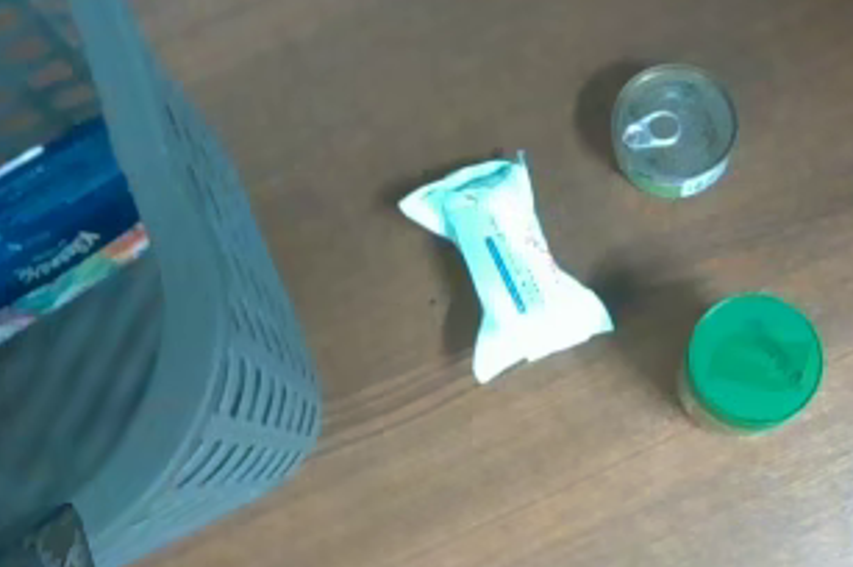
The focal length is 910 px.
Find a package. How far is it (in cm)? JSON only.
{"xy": [26, 237], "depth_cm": 47.2}
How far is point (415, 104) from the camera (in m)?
0.589
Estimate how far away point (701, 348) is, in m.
0.446
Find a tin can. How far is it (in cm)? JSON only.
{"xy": [676, 126], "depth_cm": 54.0}
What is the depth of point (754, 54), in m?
0.586
